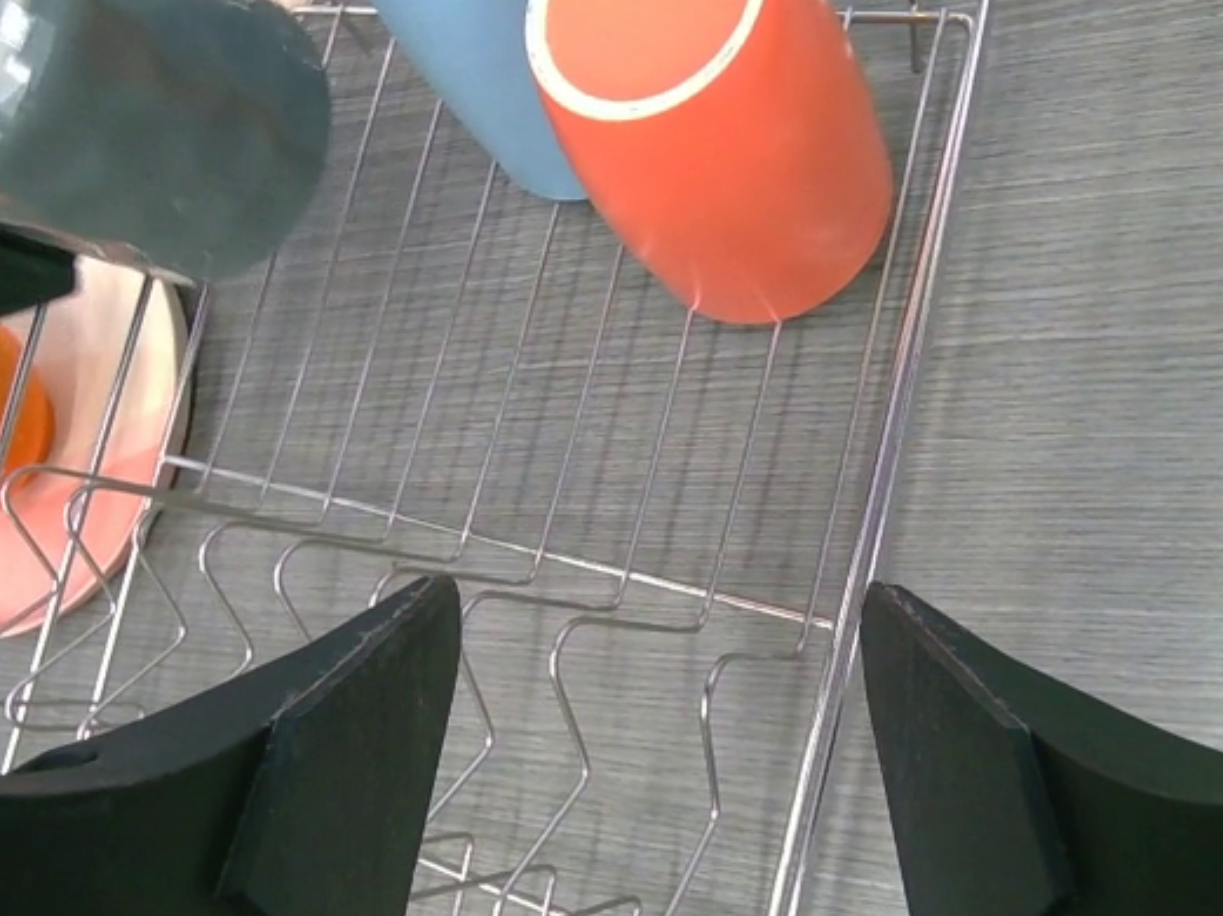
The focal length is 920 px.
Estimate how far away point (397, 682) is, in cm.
11.7
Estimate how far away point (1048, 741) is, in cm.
8.2
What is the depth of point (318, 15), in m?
0.40
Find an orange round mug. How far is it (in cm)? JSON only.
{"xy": [707, 97], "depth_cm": 19.3}
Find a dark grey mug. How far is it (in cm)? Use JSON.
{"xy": [123, 106], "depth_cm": 20.2}
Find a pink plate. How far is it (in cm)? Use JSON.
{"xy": [83, 344], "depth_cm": 41.9}
